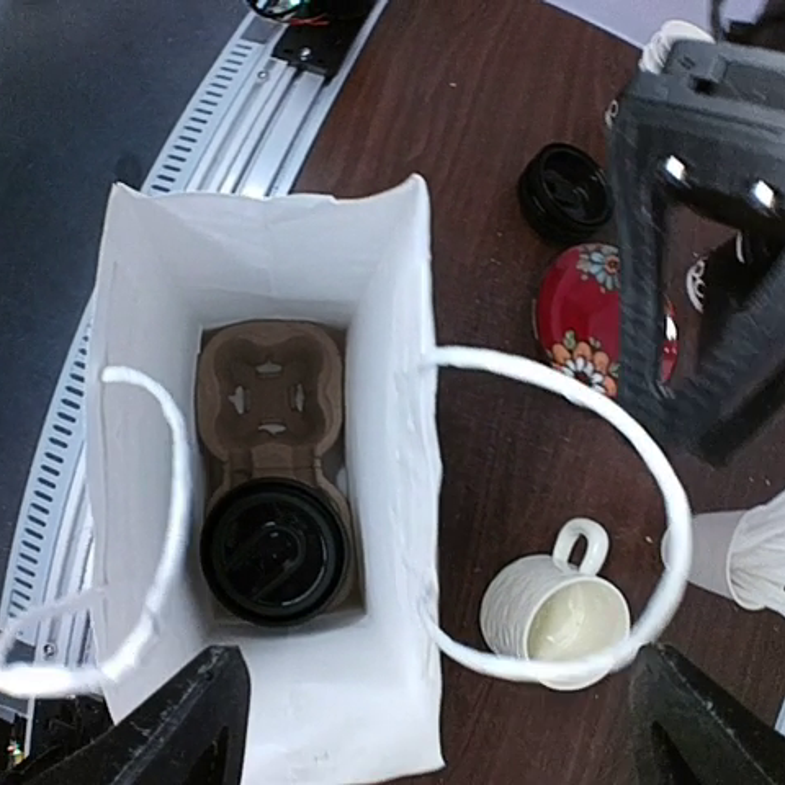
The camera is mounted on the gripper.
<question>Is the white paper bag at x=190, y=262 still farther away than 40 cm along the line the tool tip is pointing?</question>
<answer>No.</answer>
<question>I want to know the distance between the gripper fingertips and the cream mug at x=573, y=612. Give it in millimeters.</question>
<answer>394 mm.</answer>
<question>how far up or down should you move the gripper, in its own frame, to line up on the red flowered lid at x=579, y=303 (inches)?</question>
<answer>1.6 in down.</answer>
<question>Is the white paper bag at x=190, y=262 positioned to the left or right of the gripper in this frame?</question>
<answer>Left.</answer>
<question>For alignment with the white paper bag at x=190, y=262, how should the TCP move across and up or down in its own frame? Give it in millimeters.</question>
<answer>118 mm left / 44 mm up.</answer>
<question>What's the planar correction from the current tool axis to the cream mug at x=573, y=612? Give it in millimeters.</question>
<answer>120 mm right / 266 mm down.</answer>
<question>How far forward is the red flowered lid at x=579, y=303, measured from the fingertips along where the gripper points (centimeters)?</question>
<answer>42.4 cm.</answer>
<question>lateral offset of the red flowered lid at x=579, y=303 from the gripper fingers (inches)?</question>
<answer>5.3 in right.</answer>
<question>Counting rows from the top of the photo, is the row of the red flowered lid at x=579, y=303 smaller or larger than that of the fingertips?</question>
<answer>Smaller.</answer>
